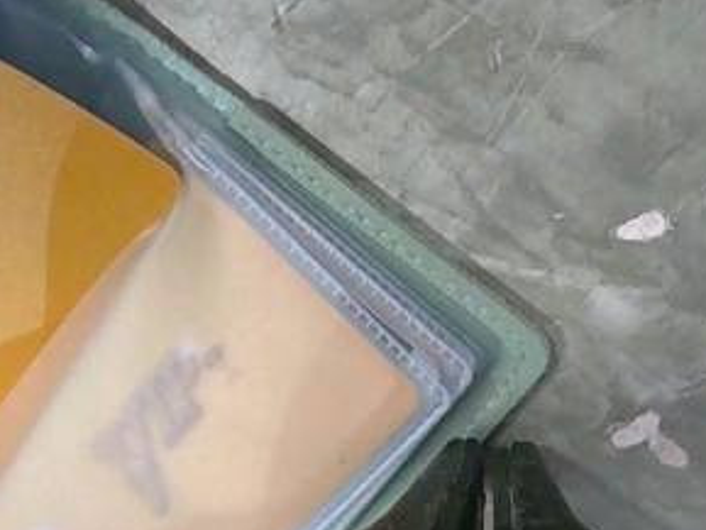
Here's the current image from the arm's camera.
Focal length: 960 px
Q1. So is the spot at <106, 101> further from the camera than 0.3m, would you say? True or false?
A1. False.

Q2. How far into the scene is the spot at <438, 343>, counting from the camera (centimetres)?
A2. 14.3cm.

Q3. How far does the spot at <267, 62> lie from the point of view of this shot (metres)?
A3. 0.142m.

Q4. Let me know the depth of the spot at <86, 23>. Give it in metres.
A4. 0.150m.

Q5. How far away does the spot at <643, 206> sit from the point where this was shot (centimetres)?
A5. 12.9cm.

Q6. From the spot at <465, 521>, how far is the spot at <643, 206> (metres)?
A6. 0.049m.

